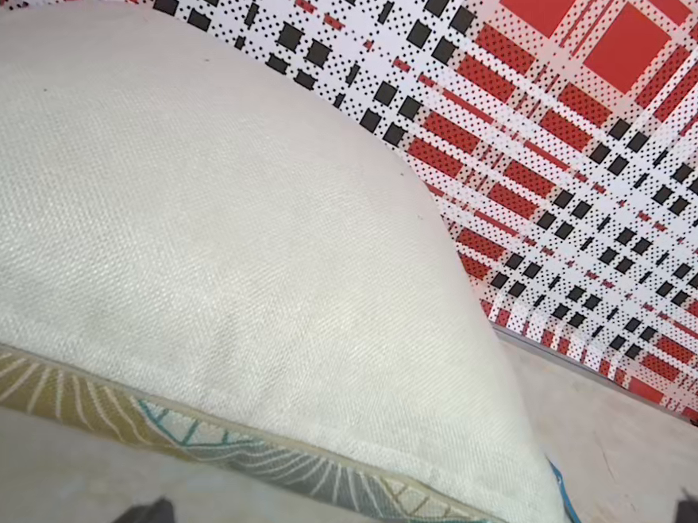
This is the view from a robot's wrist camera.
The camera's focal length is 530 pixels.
what is distance of pixel (286, 443) to the camera
(in cm)

25.9

From where this photo was taken, how far away is pixel (577, 23), in cm?

52.2

Based on this photo, what's the distance between pixel (605, 475) and pixel (302, 321), in cm?

45.1

